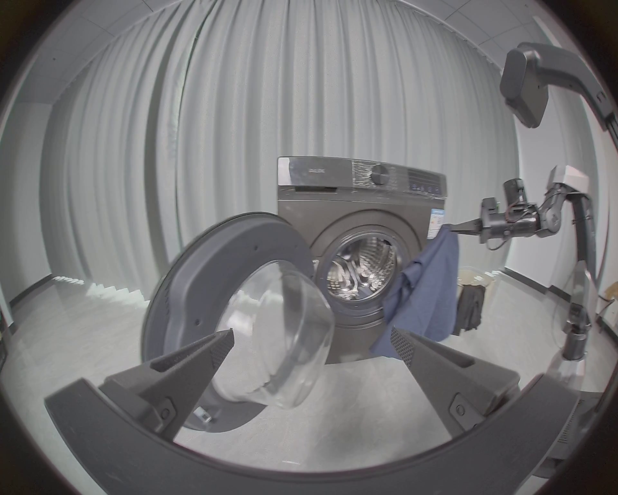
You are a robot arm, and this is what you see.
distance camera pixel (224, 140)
From the lens, pixel (224, 140) is about 85.1 centimeters away.

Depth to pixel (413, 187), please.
The range from the camera to pixel (413, 187) is 47.1 centimeters.

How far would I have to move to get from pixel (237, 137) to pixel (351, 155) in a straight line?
Measured in 3D, the distance from pixel (237, 137) to pixel (351, 155) is 71.5 centimeters.

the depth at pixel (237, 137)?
Pixel (237, 137) appears at a camera distance of 85.8 centimeters.

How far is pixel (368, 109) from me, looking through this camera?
From where the picture was taken, pixel (368, 109) is about 86.7 centimeters away.

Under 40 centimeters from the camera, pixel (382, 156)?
Nope

